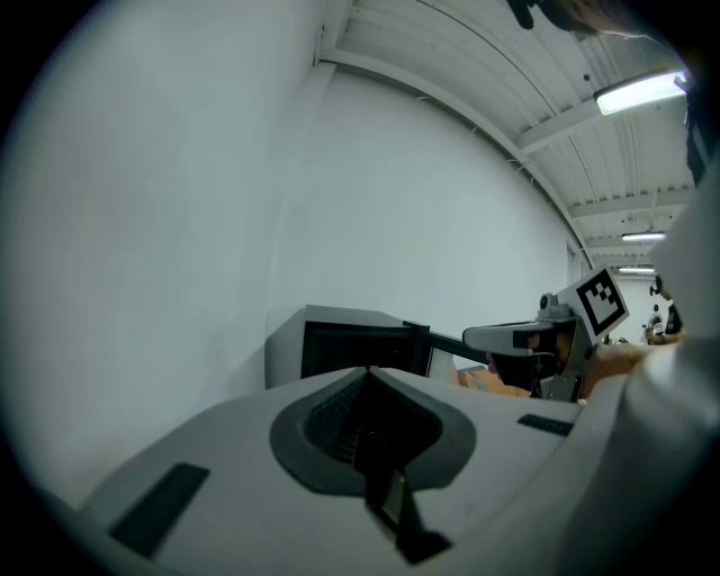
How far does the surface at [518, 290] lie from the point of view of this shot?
1290 millimeters
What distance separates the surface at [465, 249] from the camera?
1044 millimeters
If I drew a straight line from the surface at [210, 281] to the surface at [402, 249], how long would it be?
906 millimeters
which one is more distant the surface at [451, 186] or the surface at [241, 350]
the surface at [451, 186]
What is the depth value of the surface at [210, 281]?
532 millimeters
